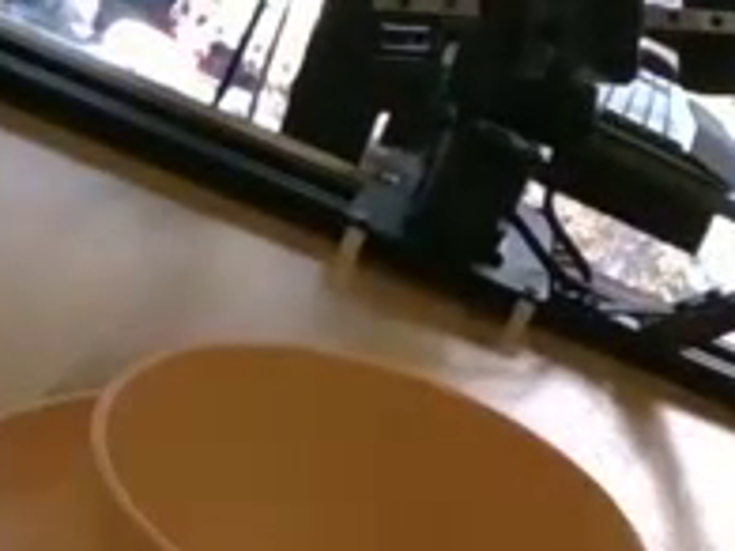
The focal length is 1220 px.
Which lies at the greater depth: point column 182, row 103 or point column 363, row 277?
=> point column 182, row 103
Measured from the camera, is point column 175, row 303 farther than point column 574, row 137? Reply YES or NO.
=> NO
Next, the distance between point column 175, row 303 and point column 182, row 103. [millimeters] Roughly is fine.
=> 266 millimetres
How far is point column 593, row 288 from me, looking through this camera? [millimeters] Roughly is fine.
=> 770 millimetres
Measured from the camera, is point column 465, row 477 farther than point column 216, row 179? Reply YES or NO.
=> NO
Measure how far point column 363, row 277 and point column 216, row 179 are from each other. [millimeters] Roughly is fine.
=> 109 millimetres
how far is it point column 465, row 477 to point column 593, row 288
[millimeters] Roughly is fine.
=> 399 millimetres
